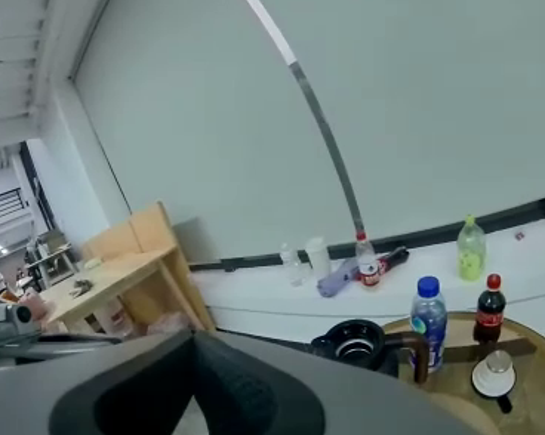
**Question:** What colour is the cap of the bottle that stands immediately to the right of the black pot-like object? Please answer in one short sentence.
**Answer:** The cap of that bottle is blue.

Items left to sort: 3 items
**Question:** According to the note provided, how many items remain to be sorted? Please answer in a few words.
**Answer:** 3 items

**Question:** Depth-wise, the spot @ (x=356, y=344) or the spot at (x=30, y=191): which comes first? Reply in plain English.
**Answer:** Between the spot at (x=30, y=191) and the spot @ (x=356, y=344), the nearer to the camera turns out to be the spot @ (x=356, y=344).

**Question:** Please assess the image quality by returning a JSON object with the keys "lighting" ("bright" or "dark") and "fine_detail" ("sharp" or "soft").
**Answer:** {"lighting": "bright", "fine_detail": "soft"}

**Question:** please estimate depth for the spot at (x=187, y=138)
Measure in cm. Reply in plain English.
**Answer:** In this image, the depth of the spot at (x=187, y=138) is roughly 114.7 centimetres.

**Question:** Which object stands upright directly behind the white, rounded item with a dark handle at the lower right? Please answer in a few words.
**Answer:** A bottle of dark liquid with a red cap

